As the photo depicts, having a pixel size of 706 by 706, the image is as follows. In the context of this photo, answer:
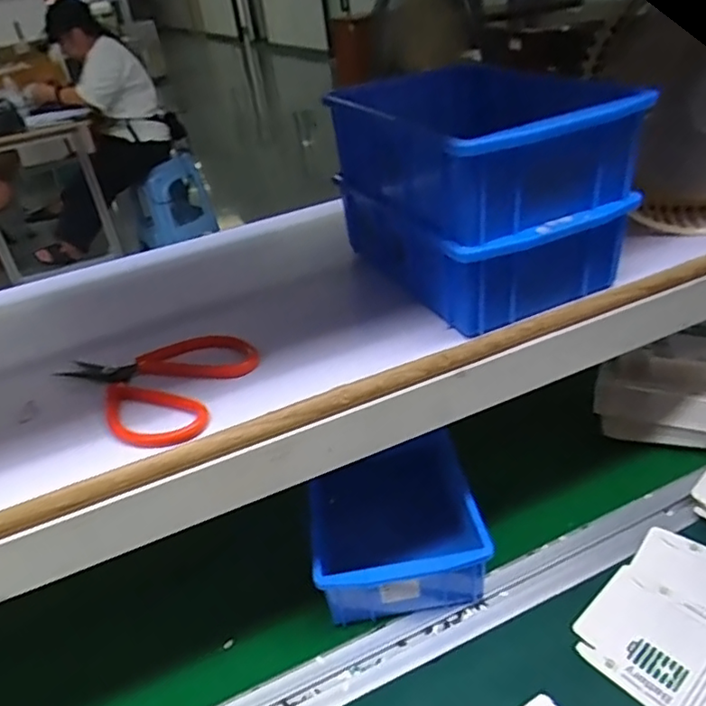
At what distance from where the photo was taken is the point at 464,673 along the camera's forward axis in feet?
1.454

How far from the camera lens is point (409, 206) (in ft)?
1.306

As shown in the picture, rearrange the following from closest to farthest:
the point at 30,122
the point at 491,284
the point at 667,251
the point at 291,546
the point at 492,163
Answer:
the point at 492,163, the point at 491,284, the point at 667,251, the point at 291,546, the point at 30,122

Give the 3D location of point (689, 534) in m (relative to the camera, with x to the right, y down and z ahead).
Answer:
(0.270, 0.145, 0.499)

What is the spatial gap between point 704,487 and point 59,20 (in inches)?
107.36

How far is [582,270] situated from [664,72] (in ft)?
0.696

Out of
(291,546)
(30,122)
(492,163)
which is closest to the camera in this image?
(492,163)

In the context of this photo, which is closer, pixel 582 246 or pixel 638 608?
pixel 582 246

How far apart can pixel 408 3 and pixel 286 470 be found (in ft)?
2.851

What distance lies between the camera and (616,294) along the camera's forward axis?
0.404 meters

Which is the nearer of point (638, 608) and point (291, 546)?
point (638, 608)

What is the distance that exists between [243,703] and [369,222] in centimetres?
36.4

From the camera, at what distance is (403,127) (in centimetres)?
37.4

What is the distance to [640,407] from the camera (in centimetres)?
58.8

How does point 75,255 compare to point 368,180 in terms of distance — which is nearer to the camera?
point 368,180

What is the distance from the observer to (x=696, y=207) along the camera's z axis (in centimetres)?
48.9

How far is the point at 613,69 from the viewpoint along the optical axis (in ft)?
1.407

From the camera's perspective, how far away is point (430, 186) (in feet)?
1.195

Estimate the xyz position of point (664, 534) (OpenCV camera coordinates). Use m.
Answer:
(0.249, 0.145, 0.499)

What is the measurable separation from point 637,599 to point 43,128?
102.90 inches

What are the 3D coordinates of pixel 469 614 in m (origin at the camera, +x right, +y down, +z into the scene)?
(0.091, 0.206, 0.490)

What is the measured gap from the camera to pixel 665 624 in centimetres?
44.6

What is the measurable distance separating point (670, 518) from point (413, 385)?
1.018 ft
